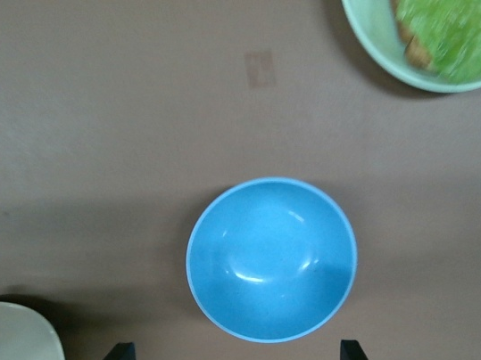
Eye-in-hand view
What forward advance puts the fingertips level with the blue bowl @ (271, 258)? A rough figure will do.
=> 6 in
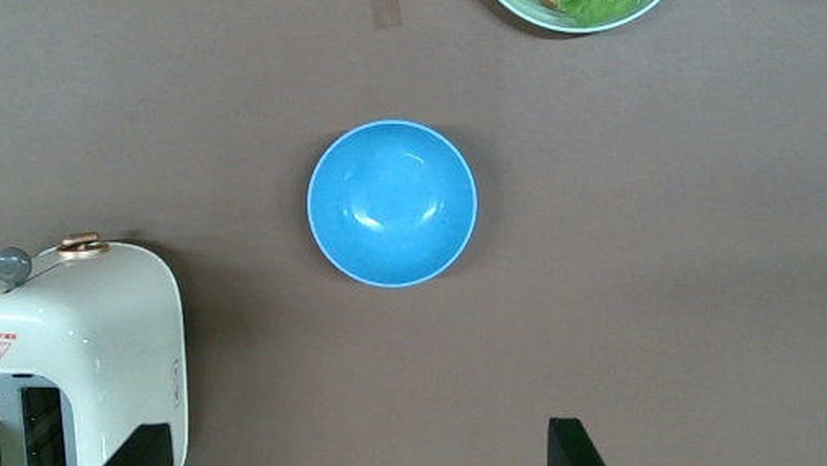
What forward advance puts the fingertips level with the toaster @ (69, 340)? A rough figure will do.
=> 9 in
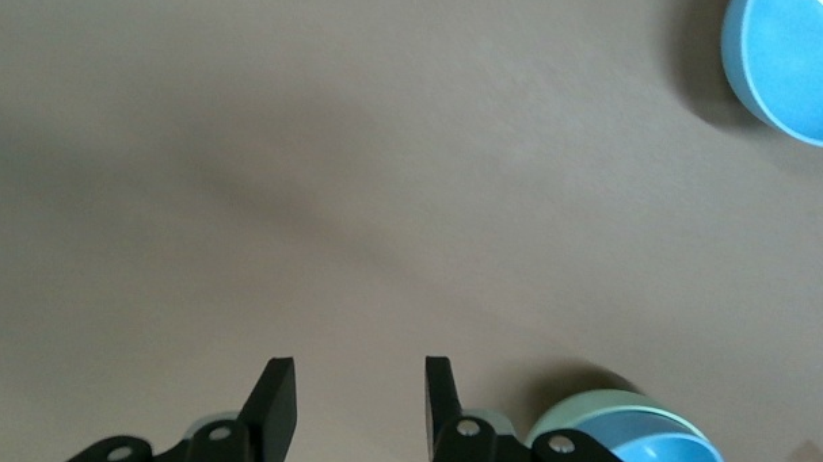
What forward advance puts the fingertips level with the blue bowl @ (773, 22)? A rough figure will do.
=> 7 in
